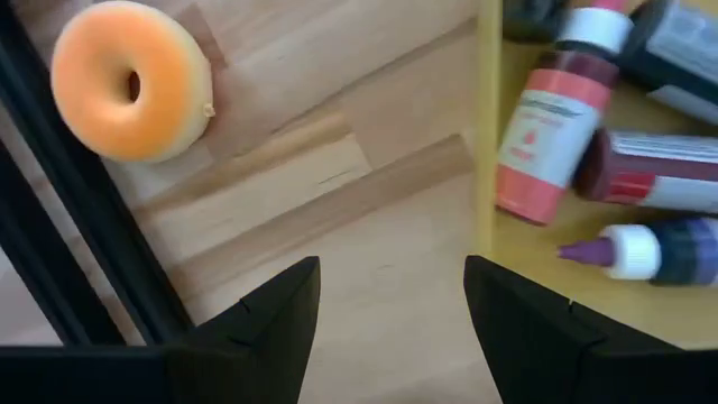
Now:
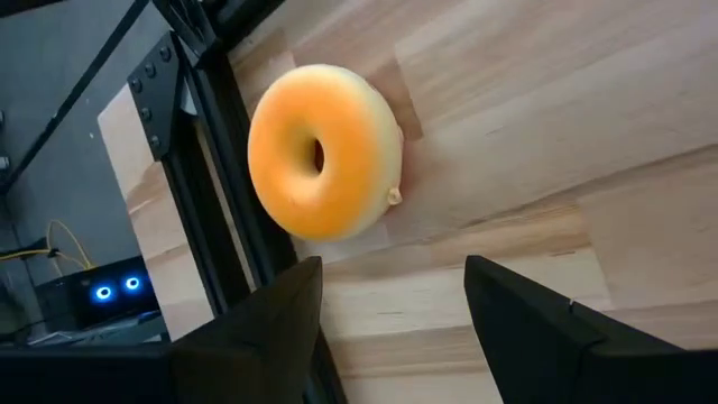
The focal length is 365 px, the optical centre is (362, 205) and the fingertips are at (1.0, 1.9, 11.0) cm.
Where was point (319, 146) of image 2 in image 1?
[132, 74]
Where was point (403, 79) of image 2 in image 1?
[205, 19]
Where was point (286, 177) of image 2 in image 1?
[100, 104]
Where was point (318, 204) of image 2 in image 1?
[137, 124]
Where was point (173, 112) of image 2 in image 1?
out of view
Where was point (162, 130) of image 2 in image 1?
out of view
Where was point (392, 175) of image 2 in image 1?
[204, 94]
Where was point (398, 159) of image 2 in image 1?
[208, 82]
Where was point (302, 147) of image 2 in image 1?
[114, 77]
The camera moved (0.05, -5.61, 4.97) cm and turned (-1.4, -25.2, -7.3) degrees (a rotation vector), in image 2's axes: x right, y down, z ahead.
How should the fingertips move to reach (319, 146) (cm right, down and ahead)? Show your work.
In image 1: (132, 74)
Lens distortion: small
Corrected for the turn = (132, 74) rotated by (1.4, 25.2, 7.3) degrees = (331, 68)
Disparity in y = 68 - 146 = -78 px
Pixels from centre = 68 - 205 = -137 px
Depth = (focal length · move down - pixels from centre · move ahead) / disparity = (365 · (-5.61) - (-137) · 4.97) / (-78) = (-2047.65 - (-680.89)) / (-78) = -1366.76 / (-78) = 17.5 cm
Right of the camera = (x - centre x) · depth / focal length = (319 - 362) · 17.5 / 365 = -2.1 cm
Down from the camera = (y - centre y) · depth / focal length = (146 - 205) · 17.5 / 365 = -2.8 cm
Offset = (right, down, depth) - fingertips = (-2.1, -2.8, 17.5) - (1.0, 1.9, 11.0) = (-3.1, -4.7, 6.5) cm
Is that point where the fingertips would close? no
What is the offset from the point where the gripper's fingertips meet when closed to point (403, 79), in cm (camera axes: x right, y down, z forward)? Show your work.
In image 1: (205, 19)
Lens distortion: small
Corrected for the turn = (205, 19) rotated by (1.4, 25.2, 7.3) degrees = (397, 13)
Disparity in y = 13 - 79 = -66 px
Pixels from centre = 13 - 205 = -192 px
Depth = (focal length · move down - pixels from centre · move ahead) / disparity = (365 · (-5.61) - (-192) · 4.97) / (-66) = (-2047.65 - (-954.24)) / (-66) = -1093.41 / (-66) = 16.6 cm
Right of the camera = (x - centre x) · depth / focal length = (403 - 362) · 16.6 / 365 = 1.9 cm
Down from the camera = (y - centre y) · depth / focal length = (79 - 205) · 16.6 / 365 = -5.7 cm
Offset = (right, down, depth) - fingertips = (1.9, -5.7, 16.6) - (1.0, 1.9, 11.0) = (0.9, -7.6, 5.6) cm
Is that point where the fingertips would close? no
